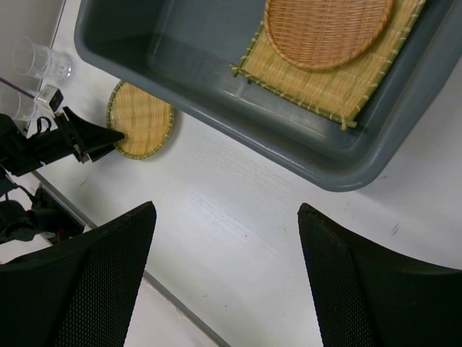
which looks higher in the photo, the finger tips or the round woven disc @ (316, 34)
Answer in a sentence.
The round woven disc @ (316, 34) is higher in the photo.
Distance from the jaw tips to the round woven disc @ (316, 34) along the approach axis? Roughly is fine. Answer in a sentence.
The fingertips would draw level with the round woven disc @ (316, 34) after a forward move of 34 cm.
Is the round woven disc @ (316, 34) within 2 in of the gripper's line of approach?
no
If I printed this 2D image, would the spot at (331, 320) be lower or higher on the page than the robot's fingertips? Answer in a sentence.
The spot at (331, 320) is lower in the 2D image.
